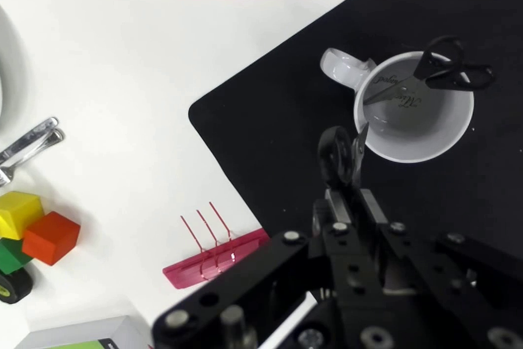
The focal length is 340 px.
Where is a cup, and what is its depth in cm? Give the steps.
Pixel: (426, 137)
Edges: (333, 48), (452, 146)
Size in pixels = √((452 - 333)² + (146 - 48)²) = 154 px
Actual size ≈ 13.6 cm
Depth = focal length · actual size / size in pixels = 340 · 13.6 / 154 = 30.0 cm
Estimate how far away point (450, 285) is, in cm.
8.9
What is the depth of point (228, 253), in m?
0.47
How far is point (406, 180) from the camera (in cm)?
39.1
